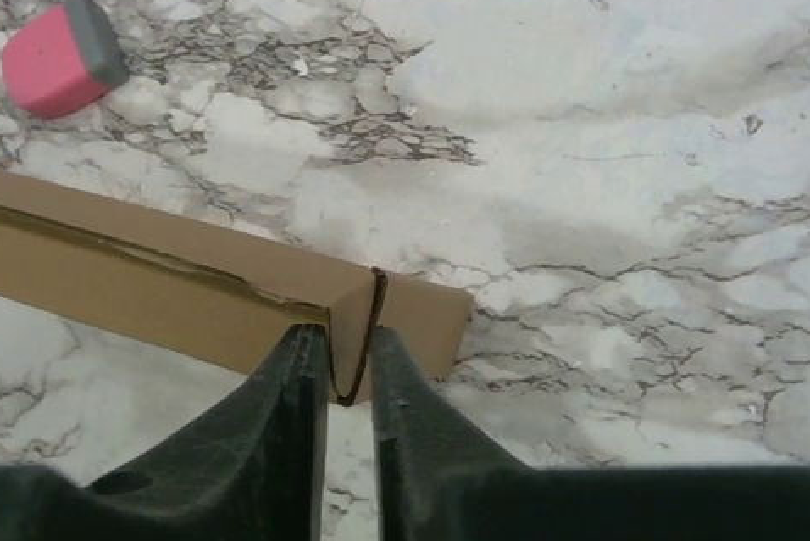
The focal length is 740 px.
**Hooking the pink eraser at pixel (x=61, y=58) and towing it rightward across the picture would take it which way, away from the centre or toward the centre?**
toward the centre

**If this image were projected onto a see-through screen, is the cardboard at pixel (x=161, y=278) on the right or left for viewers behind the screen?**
right

